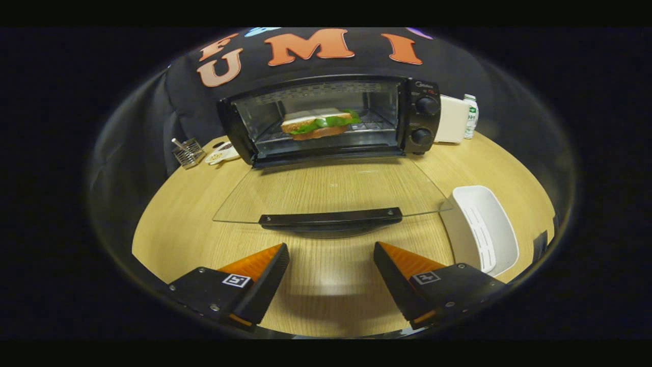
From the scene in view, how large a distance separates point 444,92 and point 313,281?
0.969 meters

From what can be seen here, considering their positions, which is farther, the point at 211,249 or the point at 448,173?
the point at 448,173

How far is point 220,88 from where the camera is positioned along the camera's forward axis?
0.580 metres

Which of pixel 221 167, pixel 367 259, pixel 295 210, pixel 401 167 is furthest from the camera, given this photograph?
pixel 221 167

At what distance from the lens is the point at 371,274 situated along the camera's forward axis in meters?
0.155

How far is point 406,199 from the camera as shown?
0.237 meters

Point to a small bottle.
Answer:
[471, 116]

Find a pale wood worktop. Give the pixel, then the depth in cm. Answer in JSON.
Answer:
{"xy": [326, 300], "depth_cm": 13.5}

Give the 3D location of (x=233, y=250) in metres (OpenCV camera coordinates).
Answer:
(-0.138, 0.097, 0.194)

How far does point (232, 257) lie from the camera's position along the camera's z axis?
184mm

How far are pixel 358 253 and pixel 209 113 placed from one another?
1.110m

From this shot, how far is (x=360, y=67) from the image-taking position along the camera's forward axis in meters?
0.518

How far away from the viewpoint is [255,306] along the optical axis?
0.065 metres

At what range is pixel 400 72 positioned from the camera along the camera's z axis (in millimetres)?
511

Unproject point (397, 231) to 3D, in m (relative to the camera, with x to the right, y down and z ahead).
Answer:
(0.086, 0.061, 0.197)

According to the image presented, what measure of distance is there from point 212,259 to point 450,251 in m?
0.329

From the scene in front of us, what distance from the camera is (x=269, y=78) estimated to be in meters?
0.574

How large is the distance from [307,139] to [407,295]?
1.051 feet

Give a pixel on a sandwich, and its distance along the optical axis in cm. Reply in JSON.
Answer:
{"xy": [321, 124], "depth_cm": 28.4}

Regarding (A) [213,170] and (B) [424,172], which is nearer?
(B) [424,172]

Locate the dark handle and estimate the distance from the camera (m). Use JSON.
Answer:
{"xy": [331, 219], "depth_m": 0.180}
